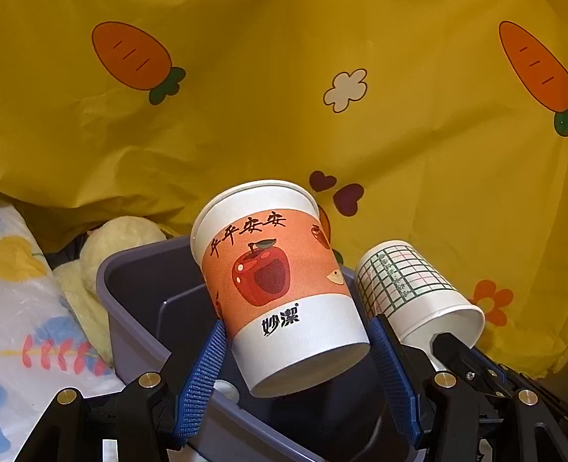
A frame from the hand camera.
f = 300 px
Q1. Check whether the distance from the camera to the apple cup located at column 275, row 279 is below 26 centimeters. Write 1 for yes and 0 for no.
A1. 1

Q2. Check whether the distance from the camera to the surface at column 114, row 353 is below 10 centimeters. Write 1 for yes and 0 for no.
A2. 0

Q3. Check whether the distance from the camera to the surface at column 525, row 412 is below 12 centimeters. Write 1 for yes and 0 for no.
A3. 1

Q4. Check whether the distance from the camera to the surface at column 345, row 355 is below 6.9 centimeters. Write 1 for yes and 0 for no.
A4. 0

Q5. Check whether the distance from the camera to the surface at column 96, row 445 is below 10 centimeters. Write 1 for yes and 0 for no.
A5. 1

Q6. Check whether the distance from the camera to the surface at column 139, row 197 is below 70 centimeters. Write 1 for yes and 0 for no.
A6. 1

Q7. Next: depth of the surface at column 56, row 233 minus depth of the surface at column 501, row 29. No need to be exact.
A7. 14 centimeters.

